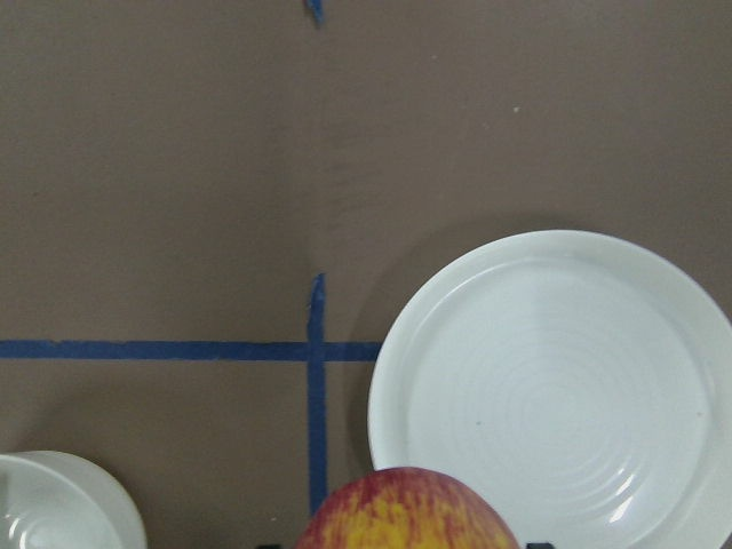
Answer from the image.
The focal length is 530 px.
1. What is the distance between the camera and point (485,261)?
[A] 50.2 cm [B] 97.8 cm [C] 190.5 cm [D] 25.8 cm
[D]
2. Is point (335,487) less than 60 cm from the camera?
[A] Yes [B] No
[A]
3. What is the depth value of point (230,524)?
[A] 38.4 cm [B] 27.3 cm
[B]
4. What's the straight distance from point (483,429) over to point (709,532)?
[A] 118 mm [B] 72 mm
[A]
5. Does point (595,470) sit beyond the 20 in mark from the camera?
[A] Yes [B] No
[B]
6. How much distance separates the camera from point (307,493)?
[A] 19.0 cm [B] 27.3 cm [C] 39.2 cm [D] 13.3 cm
[B]
